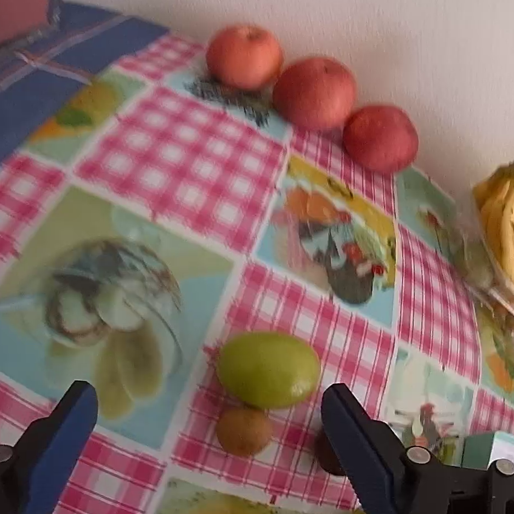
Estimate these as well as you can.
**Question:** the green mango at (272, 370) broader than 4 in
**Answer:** no

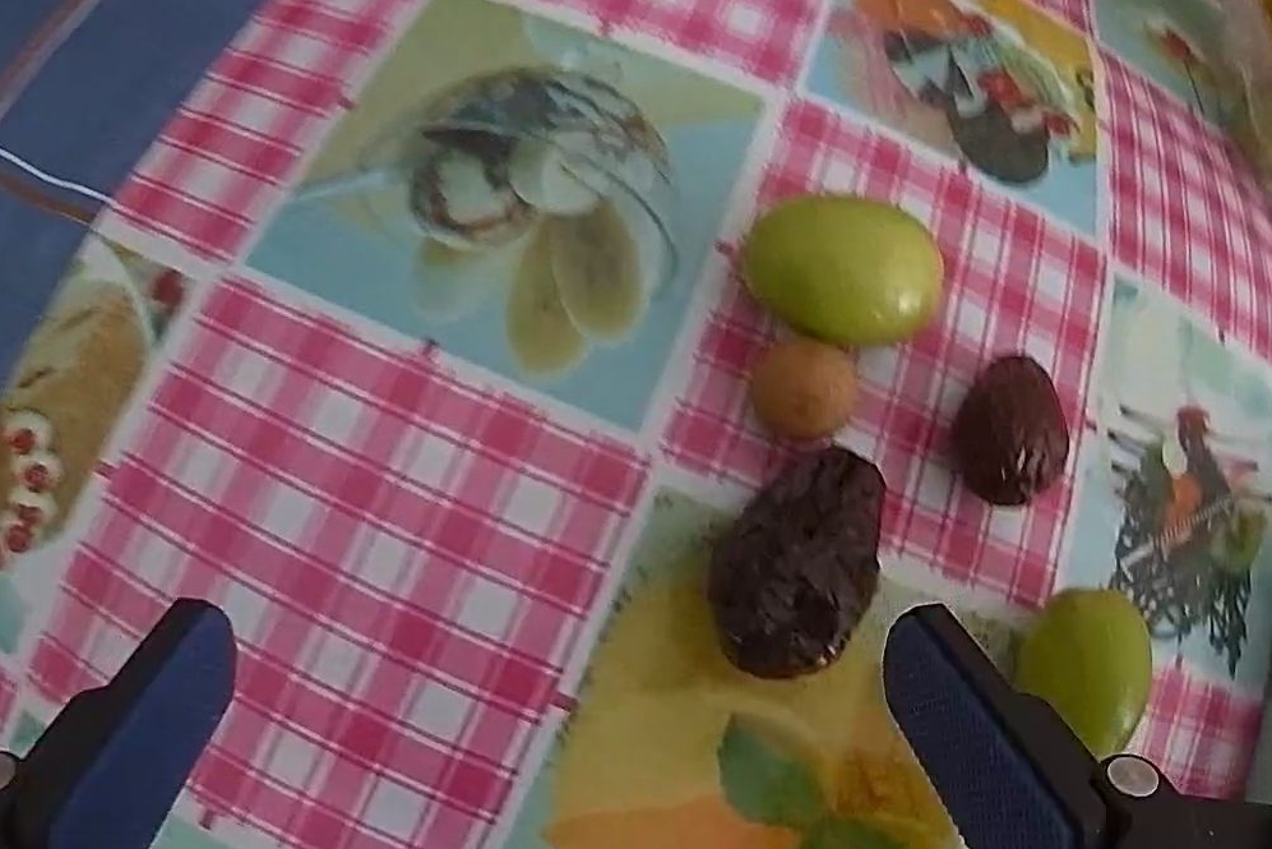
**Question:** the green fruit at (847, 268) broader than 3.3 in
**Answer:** no

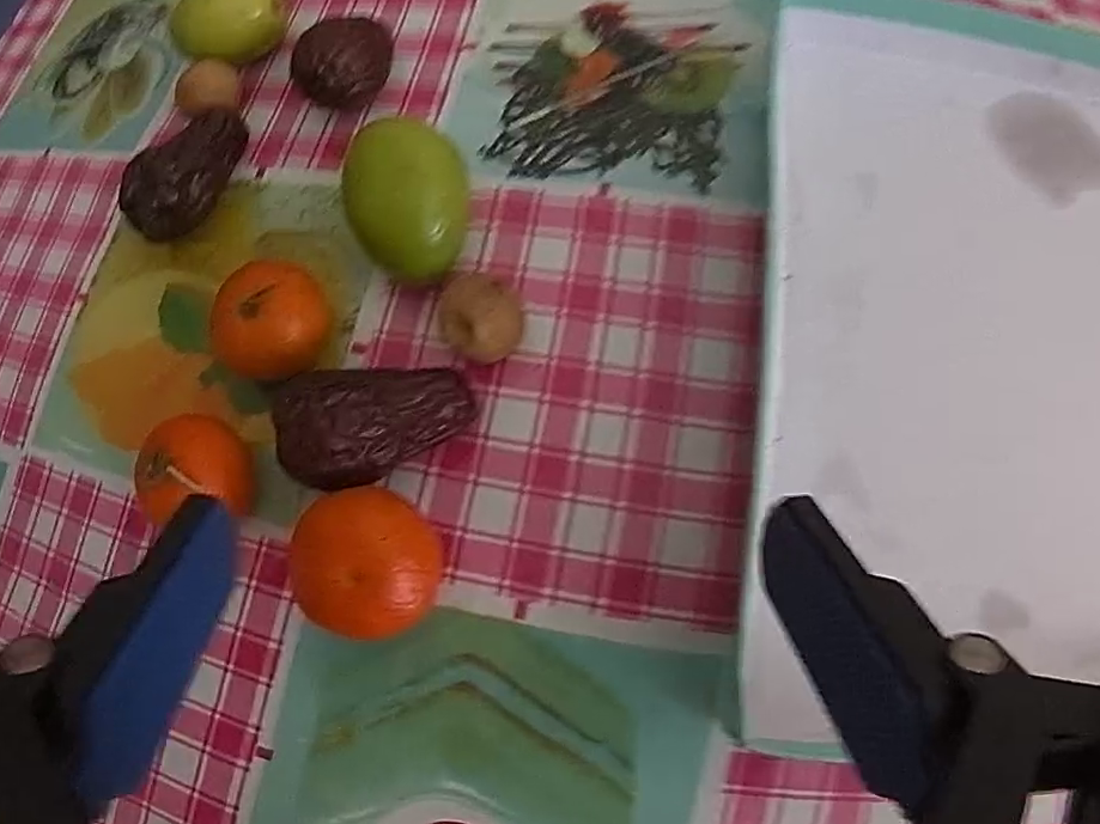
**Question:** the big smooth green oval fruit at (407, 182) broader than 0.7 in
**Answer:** yes

